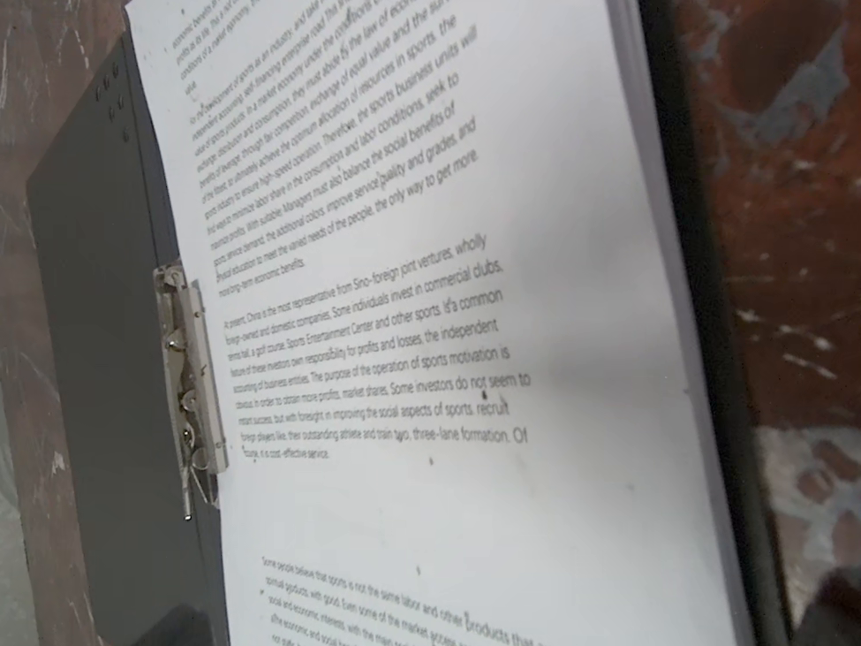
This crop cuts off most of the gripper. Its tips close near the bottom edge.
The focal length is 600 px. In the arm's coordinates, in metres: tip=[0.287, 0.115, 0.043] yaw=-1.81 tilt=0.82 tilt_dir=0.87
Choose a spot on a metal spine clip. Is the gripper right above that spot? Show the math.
Metal spine clip: pixel (192, 400)
Spot straight below the gripper: (601, 551)
Offset right in the image ≈ -0.193 m
Offset up in the image ≈ -0.011 m, after correcting for the viewing angle (in raw pixels, the point is above the landing spot)
Image right, in the arm's axes = (cos(yaw), sin(yaw)) = (cos(-1.81), sin(-1.81)) = (-0.237, -0.972)
Image up, in the arm's axes = (-sin(yaw), cos(yaw)) = (0.972, -0.237)
Move = offset right × image right + offset up × image up = -0.193 × (-0.237, -0.972) + (-0.011) × (0.972, -0.237) = (0.035, 0.190) m
Target = tip + move = (0.287, 0.115) + (0.035, 0.190) = (0.322, 0.305) m
Length of the move = √(0.035² + 0.190²) = 0.193 m
Lined up (within 0.02 m)? 0.193 ≥ 0.02, so no
